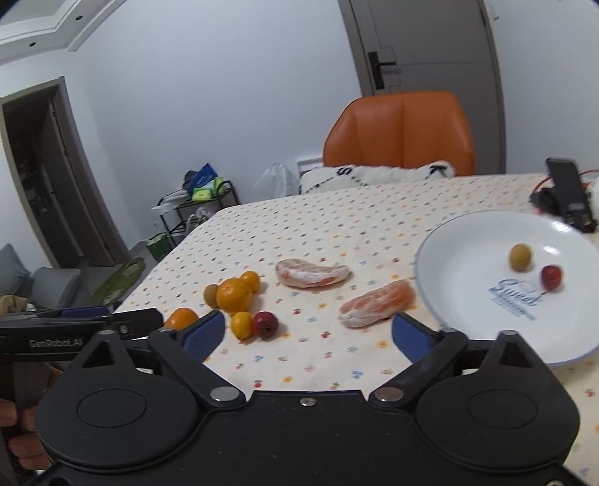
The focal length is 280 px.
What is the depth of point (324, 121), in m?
1.611
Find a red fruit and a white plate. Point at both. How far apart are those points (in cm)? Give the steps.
Red fruit: pixel (265, 324), depth ~ 24.6 cm
White plate: pixel (467, 282), depth ~ 23.7 cm
Offset across the image ~ 19.6 cm
Depth offset = 24.6 - 23.7 = 0.9 cm
Straight-line distance = sqrt(offset across the image**2 + depth offset**2) = sqrt(19.6**2 + 0.9**2) = 19.6 cm
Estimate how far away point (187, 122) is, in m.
1.775
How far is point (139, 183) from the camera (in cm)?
216.3
